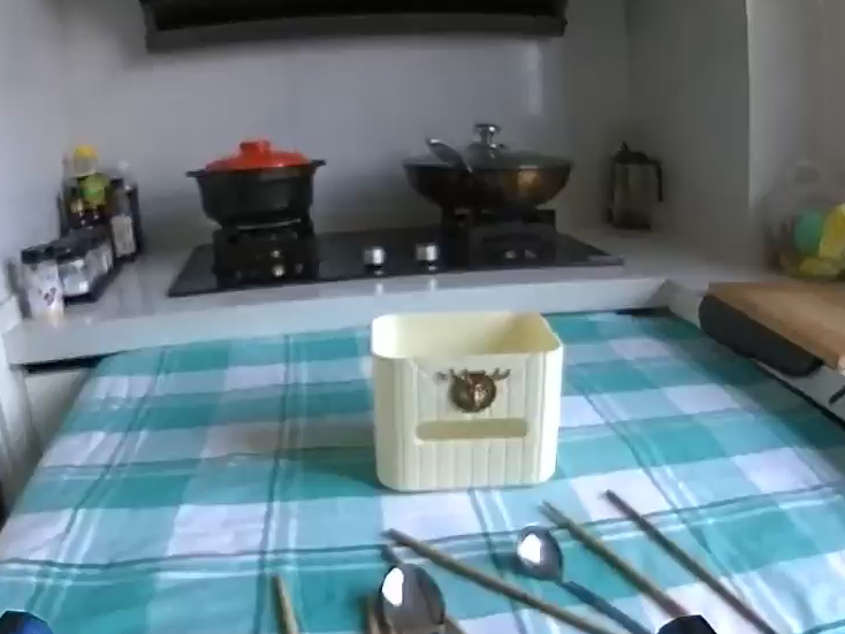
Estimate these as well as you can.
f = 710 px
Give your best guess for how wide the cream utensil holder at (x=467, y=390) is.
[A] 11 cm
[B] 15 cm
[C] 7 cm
[B]
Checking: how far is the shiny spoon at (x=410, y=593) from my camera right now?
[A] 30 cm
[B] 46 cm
[B]
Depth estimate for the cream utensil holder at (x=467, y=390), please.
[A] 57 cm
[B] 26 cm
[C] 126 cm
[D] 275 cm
[A]
